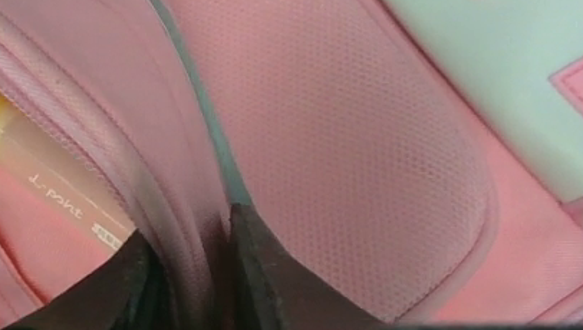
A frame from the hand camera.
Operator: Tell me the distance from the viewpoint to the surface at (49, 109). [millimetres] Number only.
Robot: 118
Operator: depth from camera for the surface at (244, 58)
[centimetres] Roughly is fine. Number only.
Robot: 19
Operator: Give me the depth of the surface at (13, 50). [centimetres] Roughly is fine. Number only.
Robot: 12
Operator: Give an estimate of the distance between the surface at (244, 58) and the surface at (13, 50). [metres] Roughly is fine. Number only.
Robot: 0.08
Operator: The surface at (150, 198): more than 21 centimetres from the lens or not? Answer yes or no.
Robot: No.
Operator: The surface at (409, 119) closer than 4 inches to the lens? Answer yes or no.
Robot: No.
